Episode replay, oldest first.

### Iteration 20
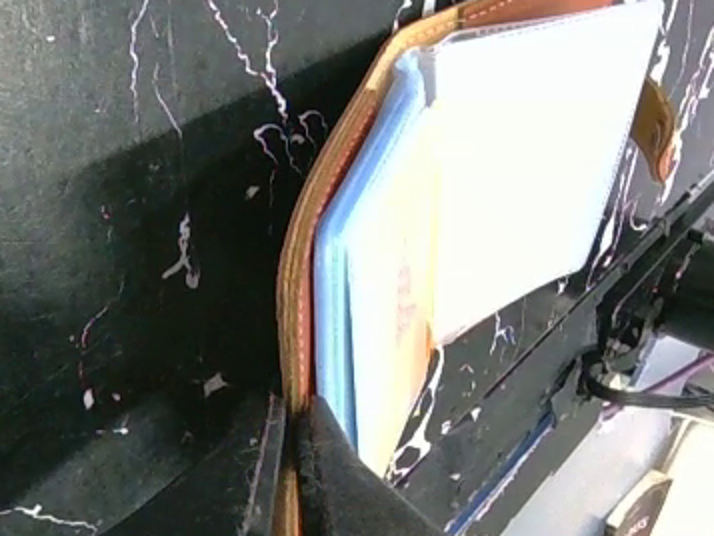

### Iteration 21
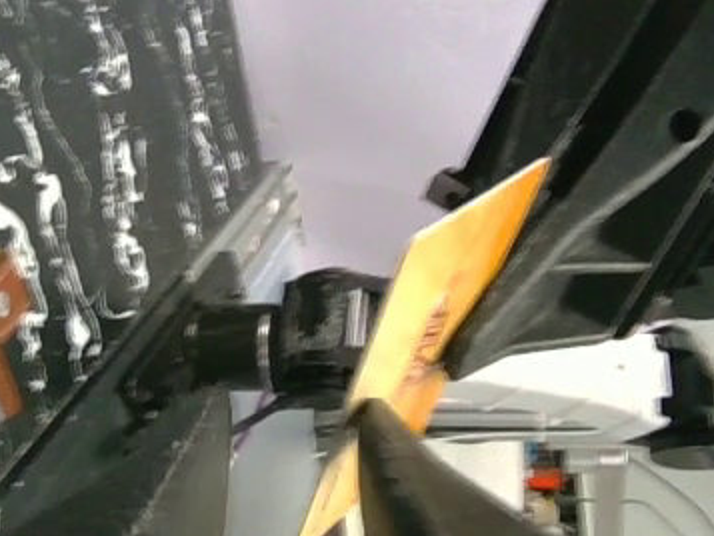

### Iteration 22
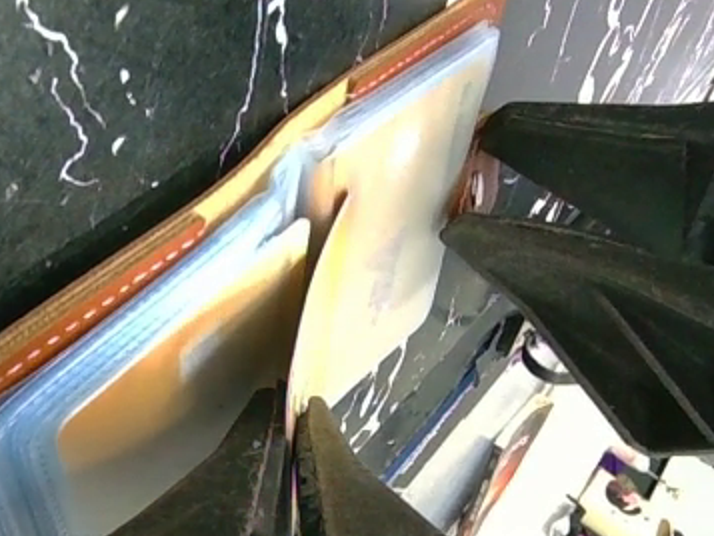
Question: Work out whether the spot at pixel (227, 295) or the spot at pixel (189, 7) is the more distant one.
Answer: It would be the spot at pixel (227, 295).

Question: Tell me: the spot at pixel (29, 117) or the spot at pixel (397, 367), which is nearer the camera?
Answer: Closer: the spot at pixel (29, 117)

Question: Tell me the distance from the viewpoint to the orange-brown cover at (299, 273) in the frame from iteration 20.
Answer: Roughly 12.2 cm.

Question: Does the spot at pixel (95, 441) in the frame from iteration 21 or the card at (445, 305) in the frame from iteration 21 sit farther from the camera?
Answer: Probably the spot at pixel (95, 441) in the frame from iteration 21.

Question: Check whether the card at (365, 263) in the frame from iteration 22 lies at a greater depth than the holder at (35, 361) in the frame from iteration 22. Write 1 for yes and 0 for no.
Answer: 1

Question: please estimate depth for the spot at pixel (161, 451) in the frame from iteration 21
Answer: I'd estimate 10.8 cm.

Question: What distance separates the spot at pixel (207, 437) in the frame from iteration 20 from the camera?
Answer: Looks like 17.1 cm.

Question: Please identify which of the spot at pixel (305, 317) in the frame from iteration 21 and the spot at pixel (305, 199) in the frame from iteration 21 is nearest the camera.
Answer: The spot at pixel (305, 317) in the frame from iteration 21, by the look of it.

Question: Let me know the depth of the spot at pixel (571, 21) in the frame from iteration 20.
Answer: Around 18.5 cm.

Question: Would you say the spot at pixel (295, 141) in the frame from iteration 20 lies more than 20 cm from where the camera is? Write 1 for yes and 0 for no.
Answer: 0

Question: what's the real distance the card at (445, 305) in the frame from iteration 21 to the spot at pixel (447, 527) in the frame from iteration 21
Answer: Just about 8.0 cm.

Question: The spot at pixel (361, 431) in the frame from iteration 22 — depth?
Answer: Estimated at 28.5 cm.

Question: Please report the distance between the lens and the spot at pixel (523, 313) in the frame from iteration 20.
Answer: I'd estimate 31.5 cm.

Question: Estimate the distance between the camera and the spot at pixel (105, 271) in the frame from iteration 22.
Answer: It's about 10.1 cm away.

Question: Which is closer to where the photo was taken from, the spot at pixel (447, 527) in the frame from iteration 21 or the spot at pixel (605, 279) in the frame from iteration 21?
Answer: Should be the spot at pixel (447, 527) in the frame from iteration 21.

